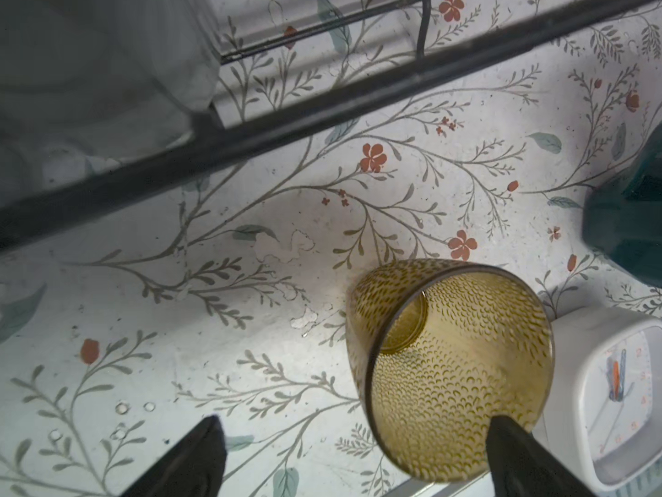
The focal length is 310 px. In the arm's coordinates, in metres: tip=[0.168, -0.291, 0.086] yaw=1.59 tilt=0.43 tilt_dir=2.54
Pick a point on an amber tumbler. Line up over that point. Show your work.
Amber tumbler: pixel (445, 385)
Spot straight below the gripper: (359, 417)
Error right in the image ~ 0.051 m
Error up in the image ~ -0.013 m (measured parallel to the ground, though from here the point appears above the landing spot)
Image right, in the arm's axes = (cos(yaw), sin(yaw)) = (cos(1.59), sin(1.59)) = (-0.019, 1.000)
Image up, in the arm's axes = (-sin(yaw), cos(yaw)) = (-1.000, -0.019)
Move = error right * image right + error up * image up = 0.051 * (-0.019, 1.000) + (-0.013) * (-1.000, -0.019) = (0.012, 0.051) m
Target = tip + move = (0.168, -0.291) + (0.012, 0.051) = (0.180, -0.240) m
Length of the move = sqrt(0.012**2 + 0.051**2) = 0.052 m
Lined up to begin with (within 0.02 m)? 0.052 >= 0.02, so no
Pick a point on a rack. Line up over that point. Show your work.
Rack: pixel (54, 204)
Spot straight below the gripper: (359, 417)
Error right in the image ~ -0.119 m
Error up in the image ~ 0.068 m
Image right, in the arm's axes = (cos(yaw), sin(yaw)) = (cos(1.59), sin(1.59)) = (-0.019, 1.000)
Image up, in the arm's axes = (-sin(yaw), cos(yaw)) = (-1.000, -0.019)
Move = error right * image right + error up * image up = -0.119 * (-0.019, 1.000) + 0.068 * (-1.000, -0.019) = (-0.066, -0.120) m
Target = tip + move = (0.168, -0.291) + (-0.066, -0.120) = (0.102, -0.411) m
Length of the move = sqrt((-0.066)**2 + (-0.120)**2) = 0.137 m
Lined up to begin with (within 0.02 m)? 0.137 >= 0.02, so no
